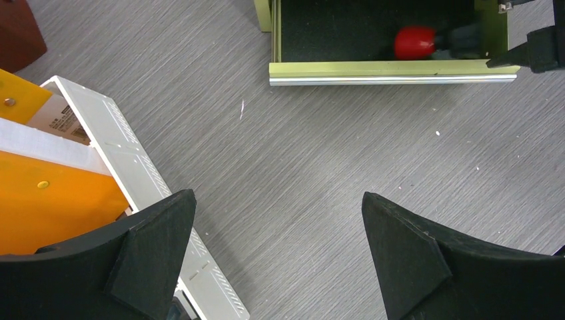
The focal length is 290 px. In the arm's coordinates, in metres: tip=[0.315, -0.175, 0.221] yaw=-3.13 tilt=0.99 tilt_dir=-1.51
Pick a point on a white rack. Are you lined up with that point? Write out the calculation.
White rack: at (204, 286)
Going straight down, the gripper lands at: (291, 194)
Offset right in the image ~ -0.088 m
Offset up in the image ~ -0.093 m
Image right, in the arm's axes = (cos(yaw), sin(yaw)) = (cos(-3.13), sin(-3.13)) = (-1.000, -0.012)
Image up, in the arm's axes = (-sin(yaw), cos(yaw)) = (0.012, -1.000)
Move = offset right * image right + offset up * image up = -0.088 * (-1.000, -0.012) + (-0.093) * (0.012, -1.000) = (0.087, 0.094) m
Target = tip + move = (0.315, -0.175) + (0.087, 0.094) = (0.402, -0.081) m
Distance to move = sqrt(0.087**2 + 0.094**2) = 0.128 m
Lined up (within 0.02 m)? 0.128 >= 0.02, so no
